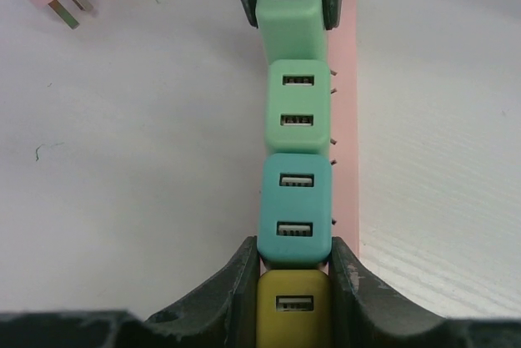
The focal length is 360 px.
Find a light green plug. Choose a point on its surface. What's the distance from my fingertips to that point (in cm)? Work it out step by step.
Where the fingertips would meet: at (296, 245), depth ≈ 14.9 cm
Light green plug: at (289, 17), depth ≈ 13.4 cm
Forward = object depth - fingertip depth = 13.4 - 14.9 = -1.5 cm
Right of the fingertips ≈ -0.3 cm
Down from the fingertips ≈ -8.7 cm
Straight-line distance = sqrt(forward^2 + right^2 + down^2) = sqrt((-1.5)^2 + (-0.3)^2 + (-8.7)^2) = 8.8 cm
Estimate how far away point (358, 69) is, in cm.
23.8
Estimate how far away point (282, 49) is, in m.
0.15
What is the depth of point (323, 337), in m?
0.11
